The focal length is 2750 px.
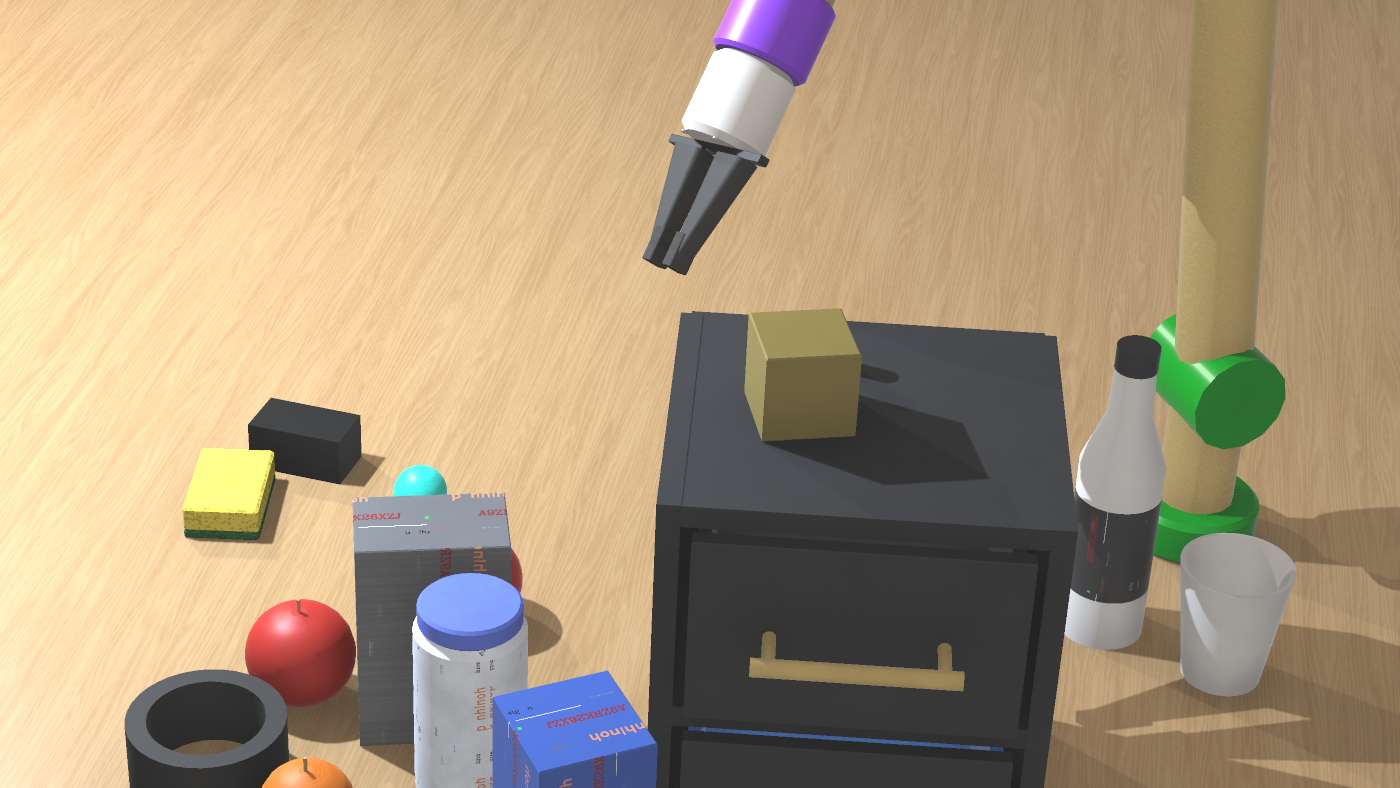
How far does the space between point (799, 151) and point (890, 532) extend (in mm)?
1112

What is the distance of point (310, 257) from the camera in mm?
2393

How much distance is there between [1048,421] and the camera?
64.41 inches

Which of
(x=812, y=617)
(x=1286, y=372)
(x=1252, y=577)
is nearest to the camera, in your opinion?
(x=812, y=617)

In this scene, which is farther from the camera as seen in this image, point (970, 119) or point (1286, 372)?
point (970, 119)

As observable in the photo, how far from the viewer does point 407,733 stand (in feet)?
5.958

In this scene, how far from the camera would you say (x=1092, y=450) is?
1.884 metres

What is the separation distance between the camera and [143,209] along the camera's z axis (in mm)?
2457

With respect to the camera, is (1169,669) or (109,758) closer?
(109,758)

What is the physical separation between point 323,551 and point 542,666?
8.34 inches

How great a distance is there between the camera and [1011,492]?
156.9 centimetres

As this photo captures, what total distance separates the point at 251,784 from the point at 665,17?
52.19 inches

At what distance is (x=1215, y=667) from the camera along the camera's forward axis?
6.196ft

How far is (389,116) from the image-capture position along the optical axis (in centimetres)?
264.1

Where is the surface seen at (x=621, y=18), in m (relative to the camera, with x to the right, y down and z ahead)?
(-0.082, -0.392, 2.866)

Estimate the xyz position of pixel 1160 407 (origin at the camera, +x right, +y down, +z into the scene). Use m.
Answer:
(0.374, 0.011, 2.233)

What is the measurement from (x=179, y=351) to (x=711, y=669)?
32.03 inches
